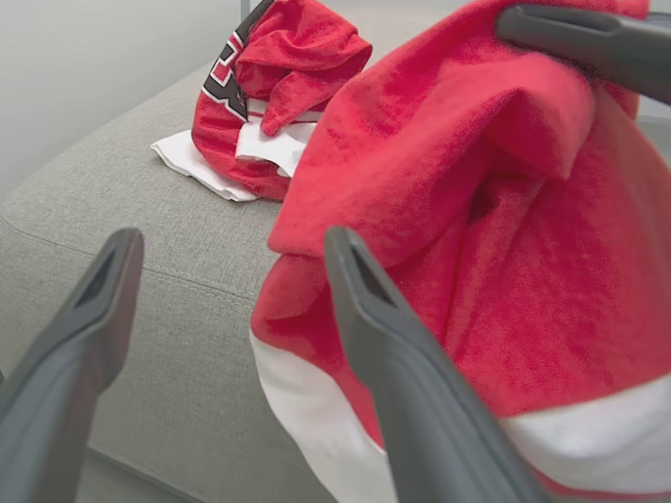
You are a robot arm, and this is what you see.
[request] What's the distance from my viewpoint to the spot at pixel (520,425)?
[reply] ~146 mm
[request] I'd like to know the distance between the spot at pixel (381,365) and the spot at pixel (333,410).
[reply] ~94 mm
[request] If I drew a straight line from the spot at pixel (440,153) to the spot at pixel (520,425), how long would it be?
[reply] ~79 mm
